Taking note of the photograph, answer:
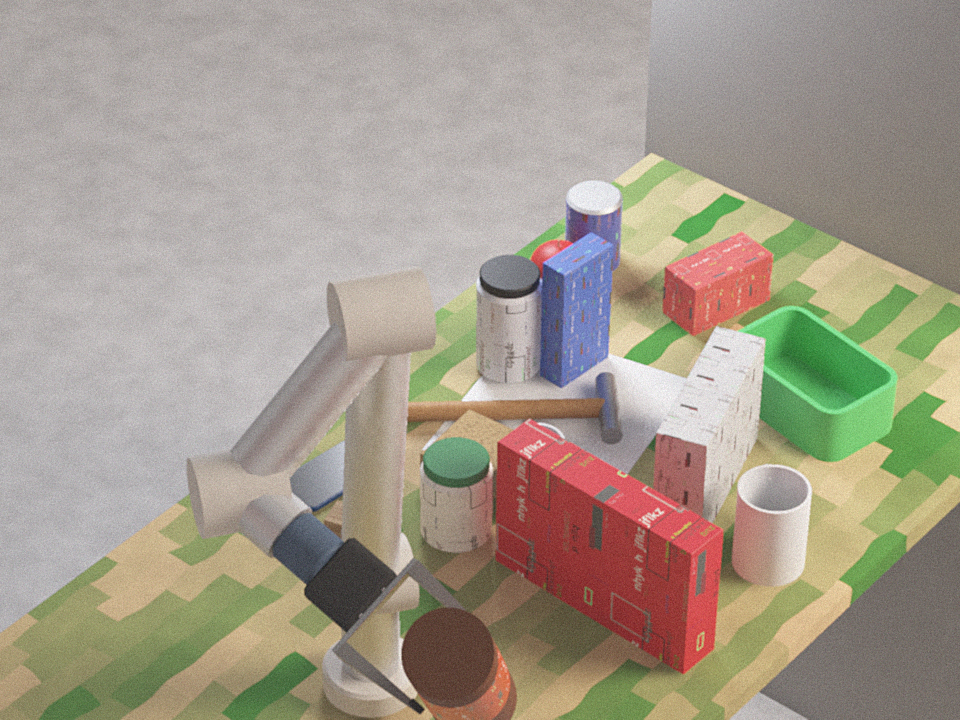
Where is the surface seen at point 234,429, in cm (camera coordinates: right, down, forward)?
(-41.7, 11.8, 521.4)

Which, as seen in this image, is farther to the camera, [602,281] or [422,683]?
[602,281]

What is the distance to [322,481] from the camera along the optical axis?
3736mm

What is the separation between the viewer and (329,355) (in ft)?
9.966

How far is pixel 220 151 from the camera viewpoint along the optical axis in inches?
230.34

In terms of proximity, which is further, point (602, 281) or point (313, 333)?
point (313, 333)

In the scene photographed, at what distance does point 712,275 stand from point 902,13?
410mm

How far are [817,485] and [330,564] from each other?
90.1cm

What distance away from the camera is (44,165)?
5.811 m

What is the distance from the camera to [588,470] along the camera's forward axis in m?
3.484

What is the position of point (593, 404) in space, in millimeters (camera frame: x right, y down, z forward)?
(141, 55, 3828)

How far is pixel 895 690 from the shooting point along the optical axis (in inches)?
178.11

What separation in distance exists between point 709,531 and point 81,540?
1830 millimetres

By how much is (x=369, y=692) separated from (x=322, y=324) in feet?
6.798

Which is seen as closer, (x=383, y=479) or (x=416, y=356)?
(x=383, y=479)

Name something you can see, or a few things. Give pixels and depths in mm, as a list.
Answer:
- box (576,310): 3831 mm
- can (595,214): 4001 mm

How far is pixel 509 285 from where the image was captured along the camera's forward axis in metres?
3.807

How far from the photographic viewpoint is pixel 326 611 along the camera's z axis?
3.035 metres
